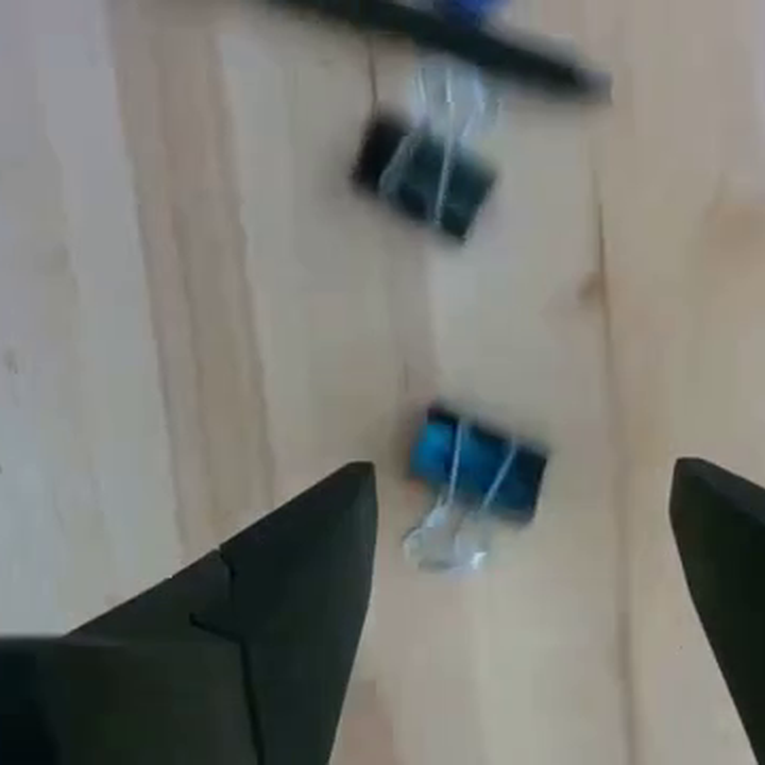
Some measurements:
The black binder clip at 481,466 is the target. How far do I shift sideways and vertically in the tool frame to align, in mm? left by 9; down by 23
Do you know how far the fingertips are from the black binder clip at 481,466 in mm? 62
